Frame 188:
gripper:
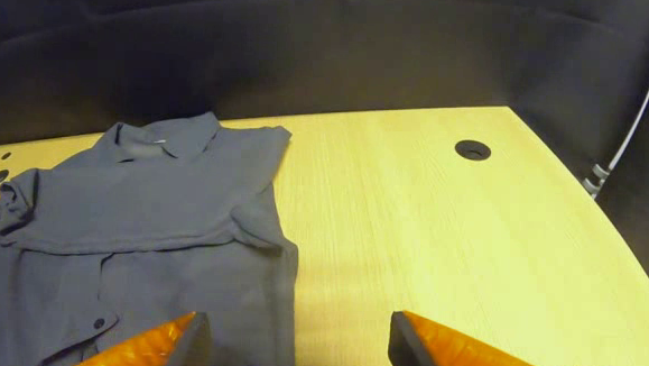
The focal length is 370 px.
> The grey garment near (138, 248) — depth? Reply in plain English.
The grey garment near (138, 248) lies at roughly 35.1cm from the camera.
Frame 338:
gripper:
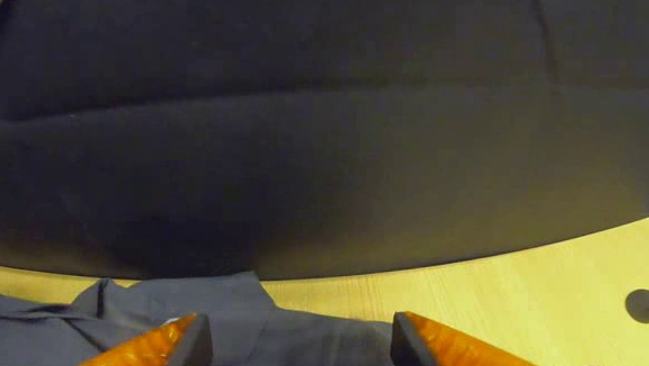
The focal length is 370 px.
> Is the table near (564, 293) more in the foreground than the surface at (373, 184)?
nope
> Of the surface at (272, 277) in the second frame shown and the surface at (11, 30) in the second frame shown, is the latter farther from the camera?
nope
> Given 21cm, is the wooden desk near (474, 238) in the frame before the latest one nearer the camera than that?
nope
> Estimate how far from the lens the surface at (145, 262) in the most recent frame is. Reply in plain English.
The surface at (145, 262) in the most recent frame has a depth from the camera of 30.1cm.
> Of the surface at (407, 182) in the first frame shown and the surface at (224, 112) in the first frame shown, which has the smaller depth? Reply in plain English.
Of the surface at (407, 182) in the first frame shown and the surface at (224, 112) in the first frame shown, nearest the camera position is the surface at (407, 182) in the first frame shown.
